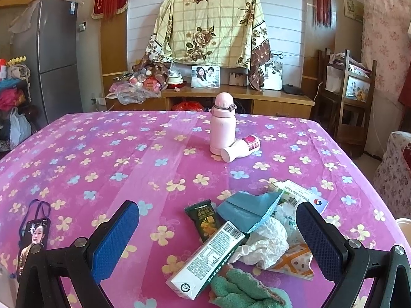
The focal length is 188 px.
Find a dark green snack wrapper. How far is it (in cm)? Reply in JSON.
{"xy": [203, 220], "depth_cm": 29.7}
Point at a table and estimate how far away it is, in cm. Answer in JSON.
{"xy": [68, 166], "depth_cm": 43.3}
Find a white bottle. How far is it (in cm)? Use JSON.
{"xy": [240, 148], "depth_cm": 48.8}
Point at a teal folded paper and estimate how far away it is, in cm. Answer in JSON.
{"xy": [251, 210], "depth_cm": 27.1}
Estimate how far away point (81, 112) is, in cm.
159.0
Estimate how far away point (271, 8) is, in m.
1.32
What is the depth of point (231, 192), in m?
0.39
